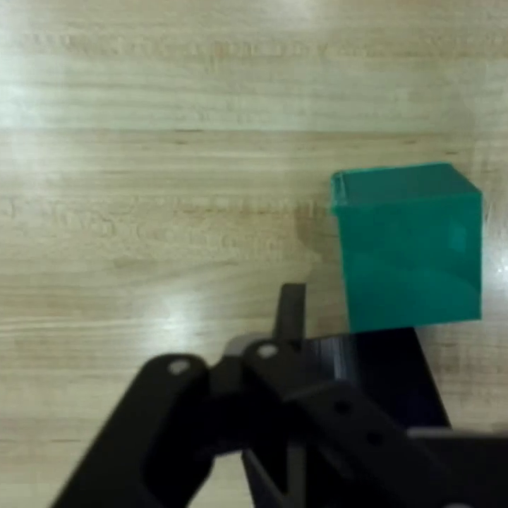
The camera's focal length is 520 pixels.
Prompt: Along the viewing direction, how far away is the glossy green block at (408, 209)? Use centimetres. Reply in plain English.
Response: Seen from the camera, the glossy green block at (408, 209) lies at a depth of 15.6 cm.

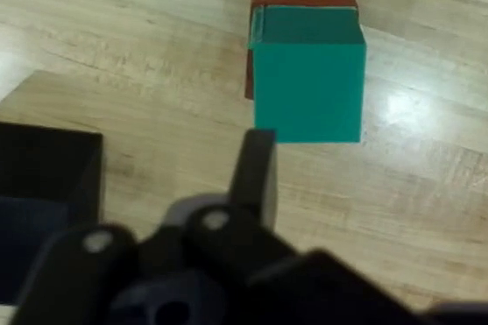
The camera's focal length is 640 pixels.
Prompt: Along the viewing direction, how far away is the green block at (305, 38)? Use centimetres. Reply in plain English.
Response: Seen from the camera, the green block at (305, 38) lies at a depth of 25.1 cm.

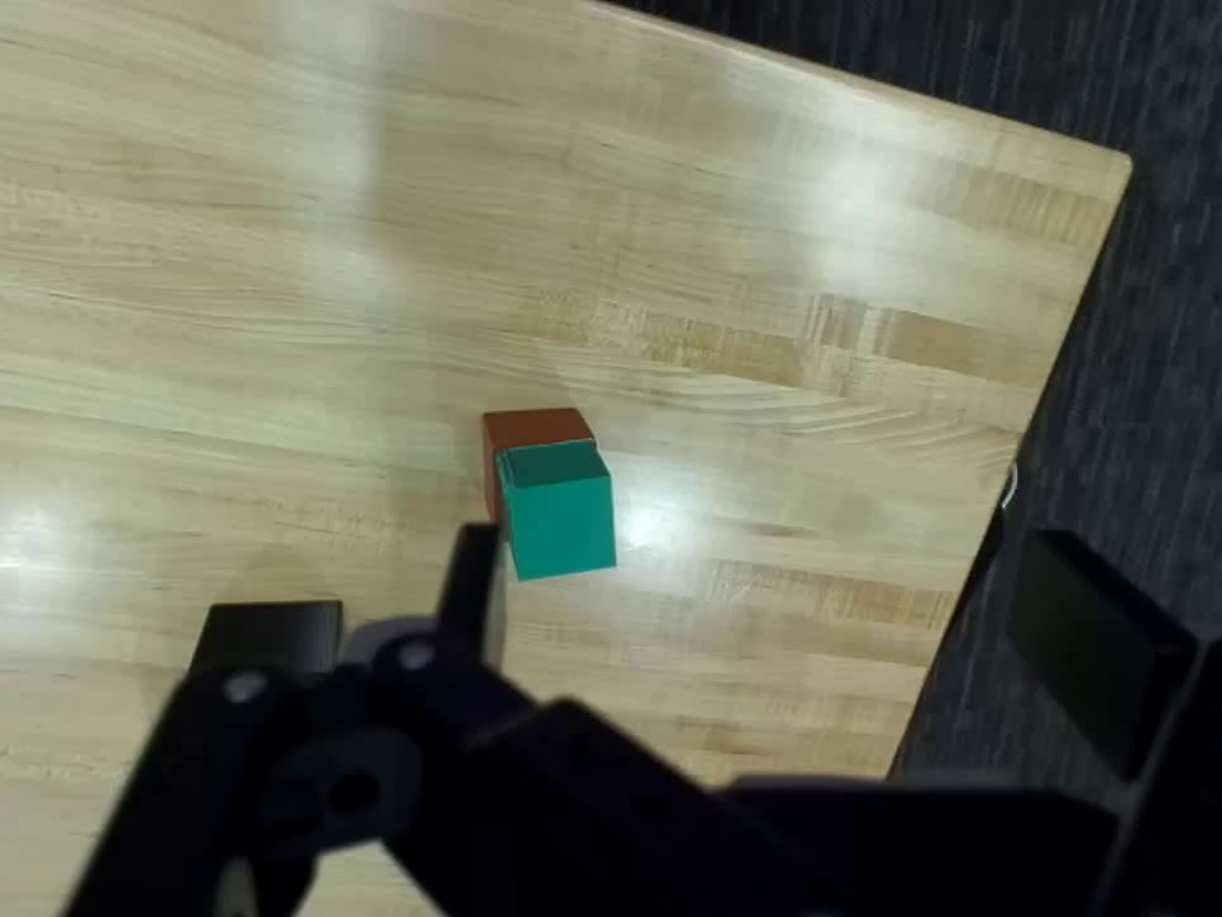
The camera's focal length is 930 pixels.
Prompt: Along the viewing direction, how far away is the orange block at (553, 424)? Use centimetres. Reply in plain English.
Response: Seen from the camera, the orange block at (553, 424) lies at a depth of 45.9 cm.

